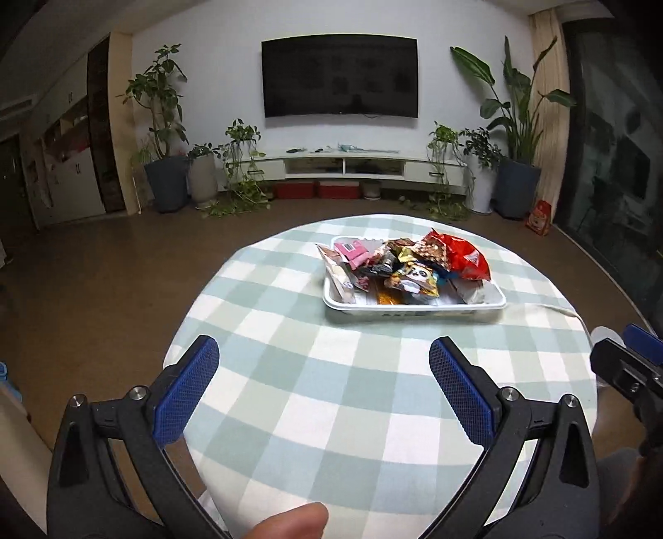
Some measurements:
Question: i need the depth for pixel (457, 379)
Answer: 0.081 m.

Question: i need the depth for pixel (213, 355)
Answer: 0.102 m.

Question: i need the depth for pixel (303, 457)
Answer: 0.189 m.

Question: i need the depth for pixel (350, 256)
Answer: 0.382 m.

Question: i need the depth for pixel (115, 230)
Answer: 2.032 m.

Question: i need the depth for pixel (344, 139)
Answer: 2.192 m.

